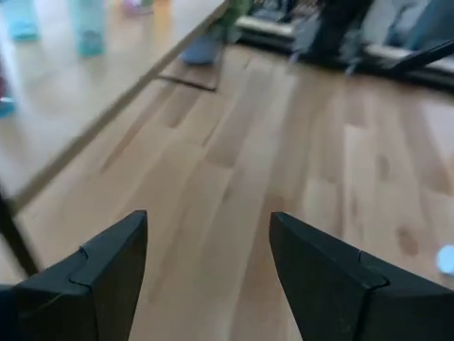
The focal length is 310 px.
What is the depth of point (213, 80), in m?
0.527
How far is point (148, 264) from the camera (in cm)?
27.0
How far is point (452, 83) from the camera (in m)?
0.565
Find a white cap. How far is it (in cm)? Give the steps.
Location: (452, 257)
Opposite edges: (452, 245), (452, 274)
Size in the image = 274 − 245 = 29 px
Actual size ≈ 2.6 cm
Distance = focal length × actual size / size in the image = 310 × 2.6 / 29 = 27.8 cm
